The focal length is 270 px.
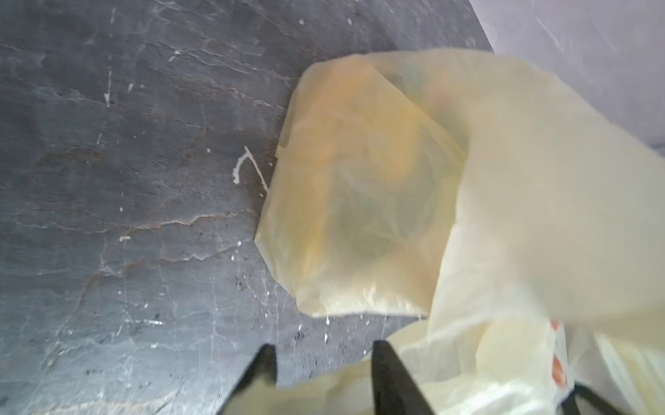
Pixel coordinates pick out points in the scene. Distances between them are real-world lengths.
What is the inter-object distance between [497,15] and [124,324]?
617 millimetres

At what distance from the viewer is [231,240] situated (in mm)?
180

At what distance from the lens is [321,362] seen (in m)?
0.229

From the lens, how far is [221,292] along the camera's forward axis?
175mm

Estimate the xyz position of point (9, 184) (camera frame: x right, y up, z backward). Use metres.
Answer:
(-0.144, 0.009, -0.116)

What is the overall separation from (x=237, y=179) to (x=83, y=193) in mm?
80

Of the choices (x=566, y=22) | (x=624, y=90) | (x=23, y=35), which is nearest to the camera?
(x=23, y=35)

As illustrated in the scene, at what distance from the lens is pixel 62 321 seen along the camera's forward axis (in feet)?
0.415

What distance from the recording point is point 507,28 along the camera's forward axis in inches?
18.74

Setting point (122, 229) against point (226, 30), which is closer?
point (122, 229)

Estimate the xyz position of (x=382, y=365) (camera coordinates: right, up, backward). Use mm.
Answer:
(14, -43, -79)

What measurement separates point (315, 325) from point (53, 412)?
6.15 inches

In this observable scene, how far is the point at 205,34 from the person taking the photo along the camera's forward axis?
6.73 inches

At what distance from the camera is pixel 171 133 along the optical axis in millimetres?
158

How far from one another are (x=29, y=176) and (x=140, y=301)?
0.248 feet

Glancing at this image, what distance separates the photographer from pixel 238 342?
0.182m

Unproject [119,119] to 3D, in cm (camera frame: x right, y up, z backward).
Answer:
(-11.4, 4.4, -14.2)

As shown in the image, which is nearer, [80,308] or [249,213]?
[80,308]

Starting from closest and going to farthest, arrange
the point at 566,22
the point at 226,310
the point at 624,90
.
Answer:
the point at 226,310
the point at 566,22
the point at 624,90

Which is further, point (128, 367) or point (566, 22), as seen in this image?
point (566, 22)

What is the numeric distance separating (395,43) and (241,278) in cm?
27.5

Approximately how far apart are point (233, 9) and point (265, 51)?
0.099 ft

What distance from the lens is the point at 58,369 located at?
4.93 inches
